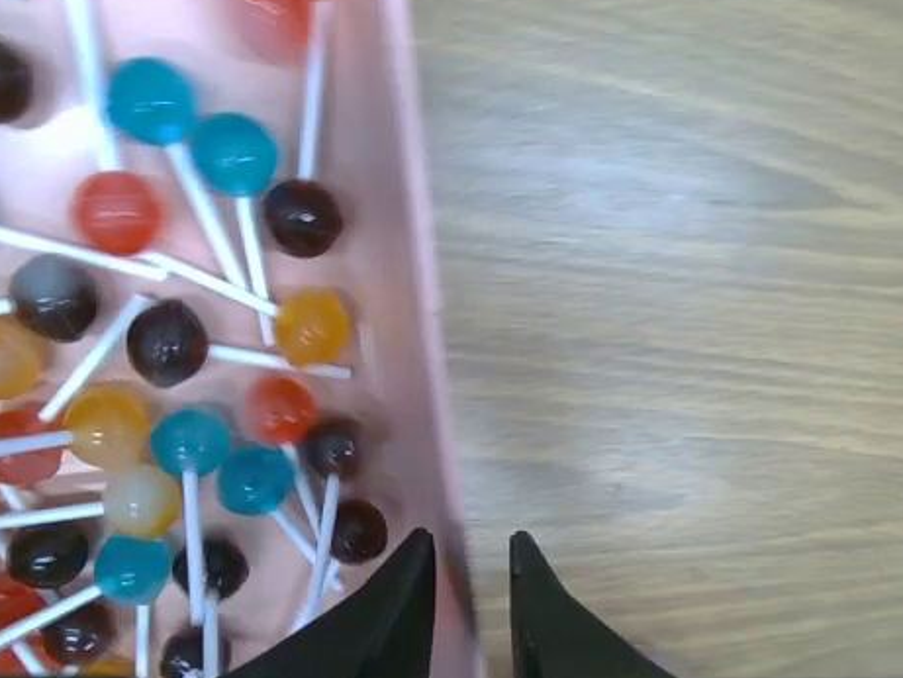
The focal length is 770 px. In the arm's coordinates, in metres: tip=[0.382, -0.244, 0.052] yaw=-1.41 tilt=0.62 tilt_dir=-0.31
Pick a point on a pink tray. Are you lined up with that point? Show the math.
Pink tray: pixel (22, 171)
Spot straight below the gripper: (439, 502)
Offset right in the image ≈ -0.071 m
Offset up in the image ≈ 0.069 m
Image right, in the arm's axes = (cos(yaw), sin(yaw)) = (cos(-1.41), sin(-1.41)) = (0.160, -0.987)
Image up, in the arm's axes = (-sin(yaw), cos(yaw)) = (0.987, 0.160)
Move = offset right · image right + offset up · image up = -0.071 · (0.160, -0.987) + 0.069 · (0.987, 0.160) = (0.057, 0.081) m
Target = tip + move = (0.382, -0.244) + (0.057, 0.081) = (0.439, -0.163) m
Length of the move = √(0.057² + 0.081²) = 0.099 m
Lined up (within 0.02 m)? 0.099 ≥ 0.02, so no
